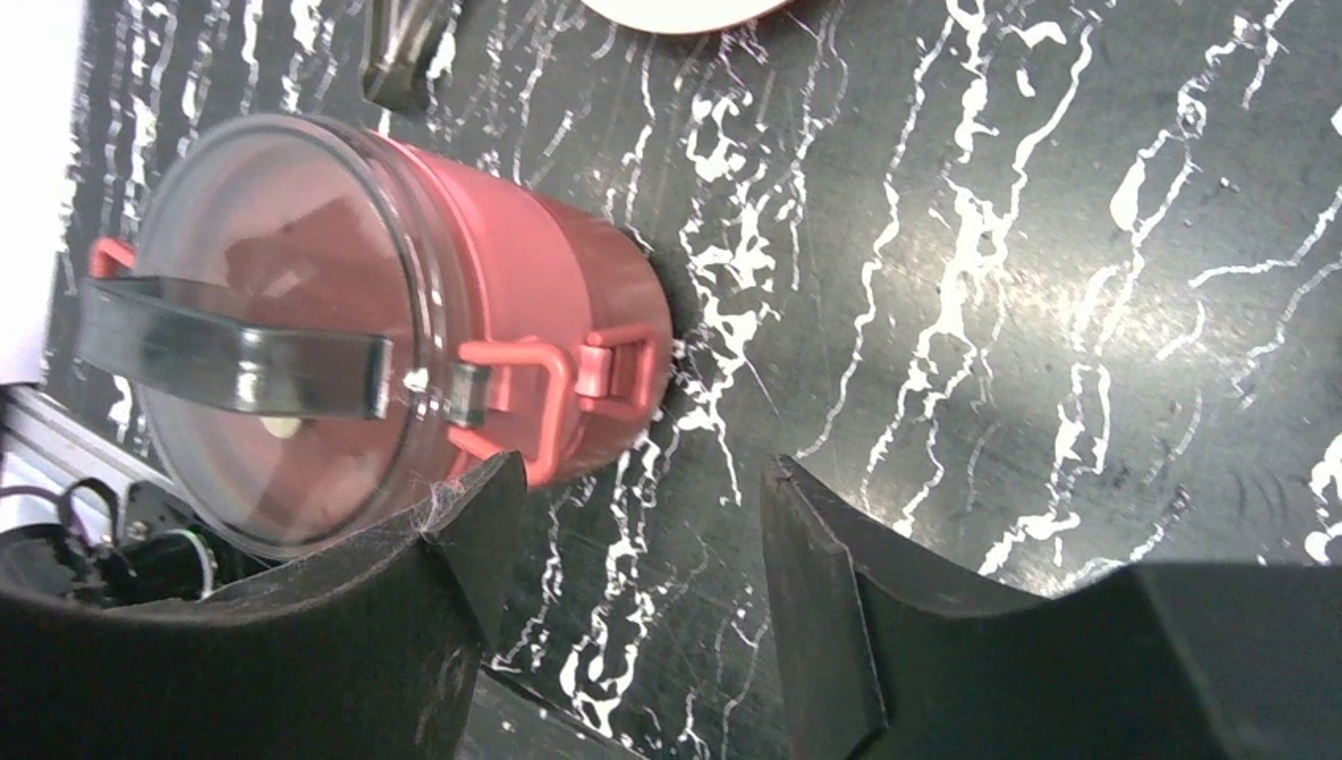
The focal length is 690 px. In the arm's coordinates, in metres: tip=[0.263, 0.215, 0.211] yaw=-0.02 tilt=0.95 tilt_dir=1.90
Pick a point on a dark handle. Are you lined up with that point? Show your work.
Dark handle: at (244, 368)
Spot straight below the gripper: (828, 420)
Error right in the image ≈ -0.106 m
Error up in the image ≈ 0.023 m
Image right, in the arm's axes = (cos(yaw), sin(yaw)) = (cos(-0.02), sin(-0.02)) = (1.000, -0.020)
Image up, in the arm's axes = (-sin(yaw), cos(yaw)) = (0.020, 1.000)
Move = error right · image right + error up · image up = -0.106 · (1.000, -0.020) + 0.023 · (0.020, 1.000) = (-0.106, 0.025) m
New position = tip + move = (0.263, 0.215) + (-0.106, 0.025) = (0.157, 0.240) m
Distance to move = √((-0.106)² + 0.025²) = 0.109 m
Lined up (within 0.02 m)? 0.109 ≥ 0.02, so no
